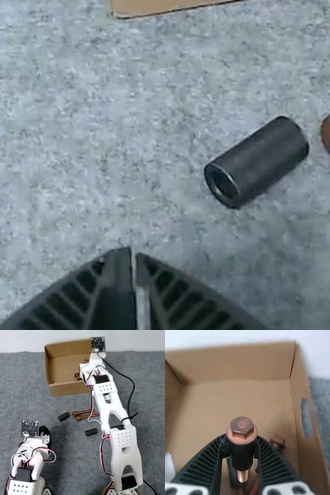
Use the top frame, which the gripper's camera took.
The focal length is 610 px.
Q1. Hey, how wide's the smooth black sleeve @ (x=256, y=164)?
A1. 1.8 cm

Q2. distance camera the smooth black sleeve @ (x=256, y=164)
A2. 20.1 cm

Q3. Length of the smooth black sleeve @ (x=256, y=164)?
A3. 3.7 cm

